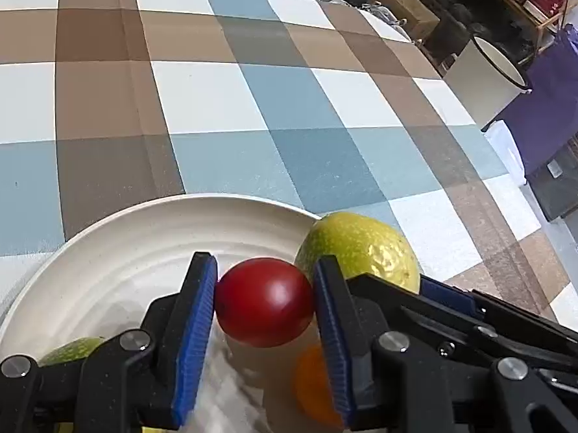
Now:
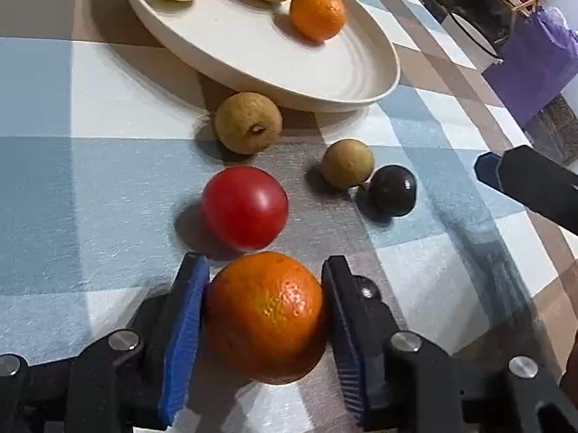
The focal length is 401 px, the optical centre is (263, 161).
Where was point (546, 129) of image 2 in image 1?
[574, 156]
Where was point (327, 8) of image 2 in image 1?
hidden
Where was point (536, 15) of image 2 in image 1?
[566, 35]
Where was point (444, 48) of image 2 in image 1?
[506, 217]
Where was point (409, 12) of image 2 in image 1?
[462, 161]
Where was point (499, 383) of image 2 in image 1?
on the gripper
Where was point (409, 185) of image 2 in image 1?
out of view
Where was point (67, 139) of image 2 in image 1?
out of view
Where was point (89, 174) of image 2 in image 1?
out of view
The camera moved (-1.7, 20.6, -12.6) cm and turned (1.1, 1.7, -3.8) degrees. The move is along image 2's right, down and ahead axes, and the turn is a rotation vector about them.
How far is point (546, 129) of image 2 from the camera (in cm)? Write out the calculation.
In image 1: (574, 156)
Lens distortion: too large to triangulate
Estimated depth ≈ 127.9 cm
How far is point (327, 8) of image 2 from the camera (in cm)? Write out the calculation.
In image 1: hidden, so can't triangulate
Estimated depth ≈ 25.5 cm
